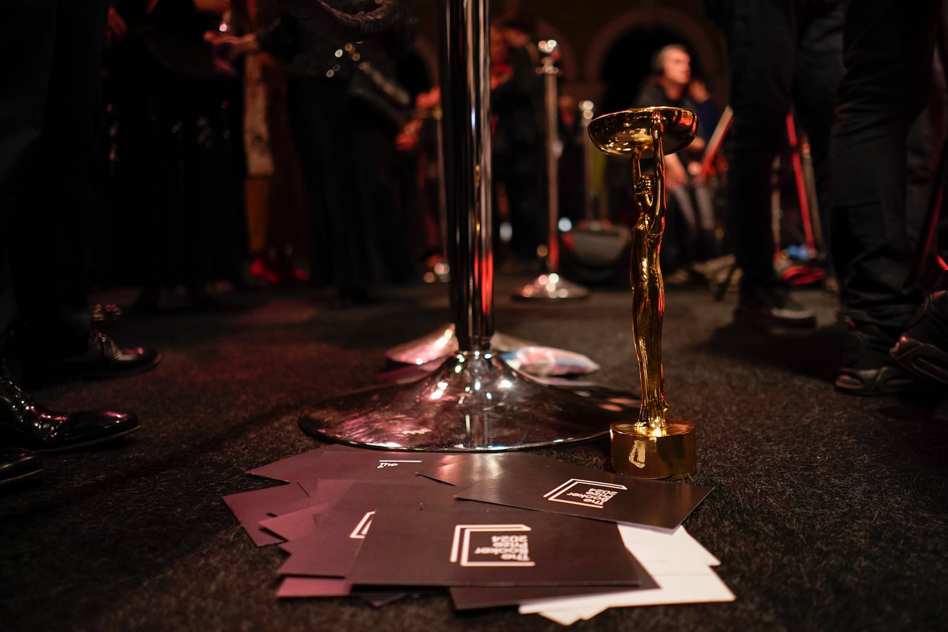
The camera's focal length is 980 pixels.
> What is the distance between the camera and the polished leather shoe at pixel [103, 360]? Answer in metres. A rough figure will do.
~1.34 metres
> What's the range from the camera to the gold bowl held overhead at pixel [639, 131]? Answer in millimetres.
~802 millimetres
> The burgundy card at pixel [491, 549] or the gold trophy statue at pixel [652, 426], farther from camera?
the gold trophy statue
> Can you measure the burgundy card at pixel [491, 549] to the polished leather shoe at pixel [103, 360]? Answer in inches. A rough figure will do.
~33 inches
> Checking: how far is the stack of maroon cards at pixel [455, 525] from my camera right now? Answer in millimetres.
~720 millimetres
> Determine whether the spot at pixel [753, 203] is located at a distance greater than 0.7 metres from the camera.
yes
